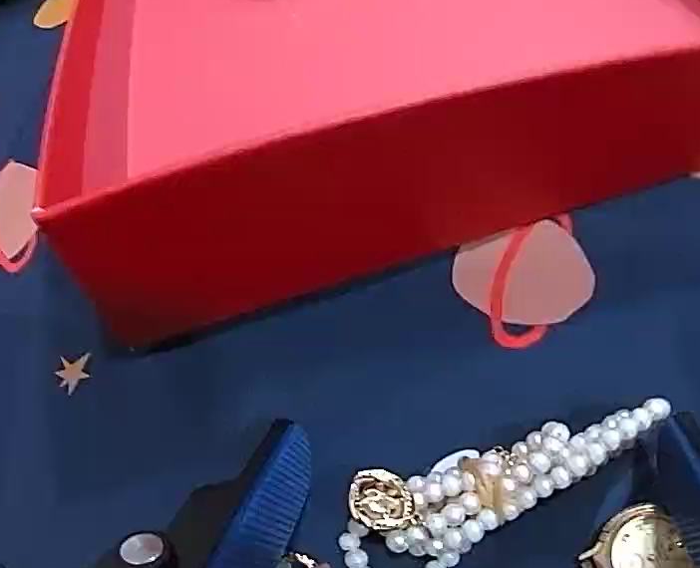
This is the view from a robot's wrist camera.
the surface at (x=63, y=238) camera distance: 4.3 inches
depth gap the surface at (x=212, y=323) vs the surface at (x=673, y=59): 1.2 inches
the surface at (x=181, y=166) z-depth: 4.1 inches
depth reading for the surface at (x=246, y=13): 9.1 inches
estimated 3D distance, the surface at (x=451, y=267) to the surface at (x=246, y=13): 5.9 inches
